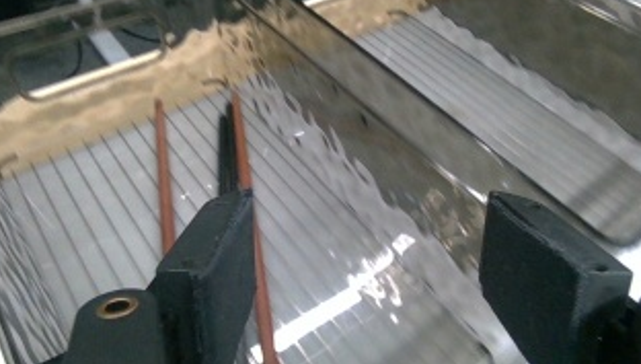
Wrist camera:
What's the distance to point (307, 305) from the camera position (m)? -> Looks like 0.216 m.
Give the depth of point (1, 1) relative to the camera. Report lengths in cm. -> I'd say 118.0 cm.
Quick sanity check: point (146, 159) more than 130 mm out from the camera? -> Yes
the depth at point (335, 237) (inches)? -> Its depth is about 9.5 in.
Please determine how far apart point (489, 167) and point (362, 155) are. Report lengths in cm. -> I'd say 6.1 cm.
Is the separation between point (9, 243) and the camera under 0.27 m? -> Yes
